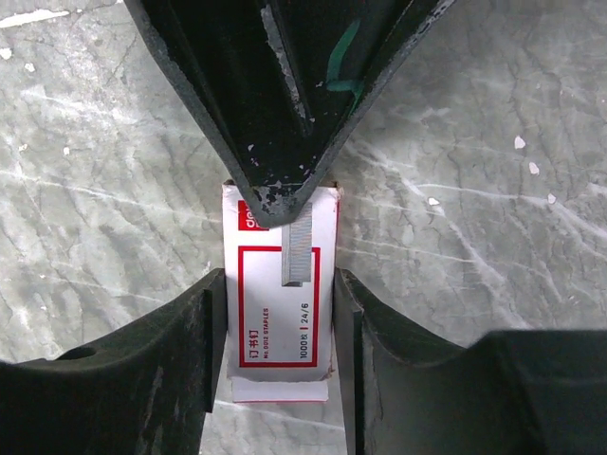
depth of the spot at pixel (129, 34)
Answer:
approx. 133 millimetres
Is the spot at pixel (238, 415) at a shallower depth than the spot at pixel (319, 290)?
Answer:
nope
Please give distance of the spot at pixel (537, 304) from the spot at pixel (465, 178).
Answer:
approx. 58 millimetres
